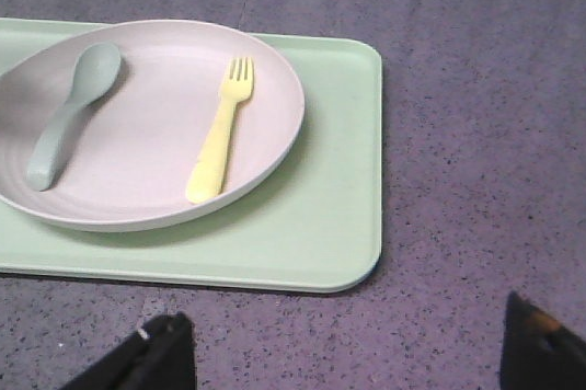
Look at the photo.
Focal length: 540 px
**How far to the side of the end effector does the plate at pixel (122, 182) lie (inches)?**
Approximately 5.8 in to the left.

**Quick one: depth of the plate (inches)?**
About 14.3 in.

**How far is the muted-green spoon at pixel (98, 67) from where the fingertips are (inches)?**
16.0 in.

**Is the tray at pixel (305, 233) on the gripper's right or left side?**
My answer: left.

**how far forward must the claw go to be level with the tray
Measure in inches.**
About 8.3 in, forward only.

